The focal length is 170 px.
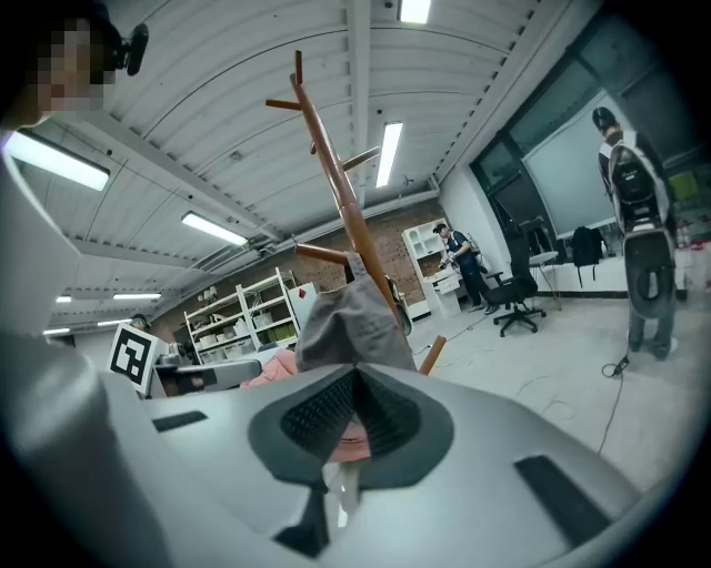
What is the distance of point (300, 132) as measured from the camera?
1.35 m

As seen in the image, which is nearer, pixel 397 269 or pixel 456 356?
pixel 456 356

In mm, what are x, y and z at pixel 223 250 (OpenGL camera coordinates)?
(-2575, 559, -2676)

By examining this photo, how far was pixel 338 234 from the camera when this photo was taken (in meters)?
3.40

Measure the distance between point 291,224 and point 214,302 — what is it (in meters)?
2.29

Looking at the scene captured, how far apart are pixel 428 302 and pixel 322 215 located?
8.988 ft

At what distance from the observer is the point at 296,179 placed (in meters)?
2.01

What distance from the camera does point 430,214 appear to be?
3.31 m

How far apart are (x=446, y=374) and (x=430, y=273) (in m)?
2.19

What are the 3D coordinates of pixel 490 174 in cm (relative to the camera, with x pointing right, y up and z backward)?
(224.4, 178.2, -212.4)

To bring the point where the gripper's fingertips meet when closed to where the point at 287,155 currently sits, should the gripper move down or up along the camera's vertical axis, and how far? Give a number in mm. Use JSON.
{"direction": "up", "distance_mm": 1477}

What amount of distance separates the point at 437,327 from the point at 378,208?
239.8 cm

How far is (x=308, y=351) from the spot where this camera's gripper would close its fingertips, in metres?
0.09

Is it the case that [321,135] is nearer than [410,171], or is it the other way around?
[321,135]

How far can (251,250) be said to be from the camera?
2912 mm

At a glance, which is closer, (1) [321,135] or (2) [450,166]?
(1) [321,135]

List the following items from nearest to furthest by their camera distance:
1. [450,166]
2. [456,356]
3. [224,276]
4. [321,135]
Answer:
[321,135] → [456,356] → [450,166] → [224,276]

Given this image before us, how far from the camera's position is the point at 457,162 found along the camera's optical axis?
2.33m

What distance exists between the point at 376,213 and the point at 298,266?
75.82 inches

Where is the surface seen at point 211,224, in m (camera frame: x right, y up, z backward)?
(-1.822, 0.680, -1.630)

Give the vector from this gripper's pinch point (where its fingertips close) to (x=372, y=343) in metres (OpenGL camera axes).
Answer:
(0.021, -0.012, -0.056)

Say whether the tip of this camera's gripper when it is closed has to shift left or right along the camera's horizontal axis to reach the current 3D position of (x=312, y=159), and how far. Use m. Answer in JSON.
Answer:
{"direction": "left", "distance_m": 0.562}

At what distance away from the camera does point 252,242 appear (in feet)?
9.71

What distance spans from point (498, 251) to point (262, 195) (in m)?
3.77

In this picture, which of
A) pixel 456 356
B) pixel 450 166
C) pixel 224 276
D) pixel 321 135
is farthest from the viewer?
pixel 224 276

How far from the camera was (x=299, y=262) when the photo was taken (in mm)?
3381

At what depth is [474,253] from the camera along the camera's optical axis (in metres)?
2.31
